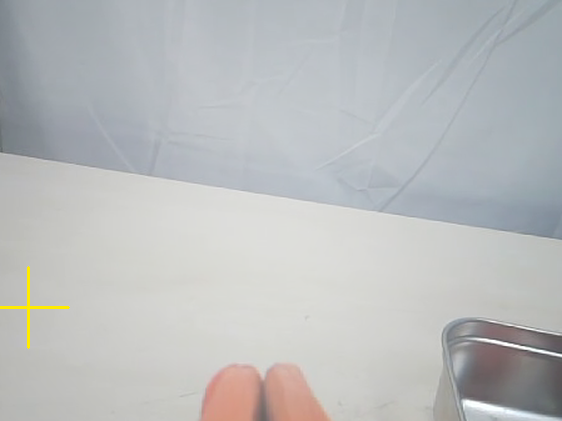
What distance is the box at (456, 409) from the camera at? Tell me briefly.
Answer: About 34.7 cm from the camera.
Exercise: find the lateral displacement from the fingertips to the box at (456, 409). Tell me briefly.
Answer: It's 11.1 cm right.
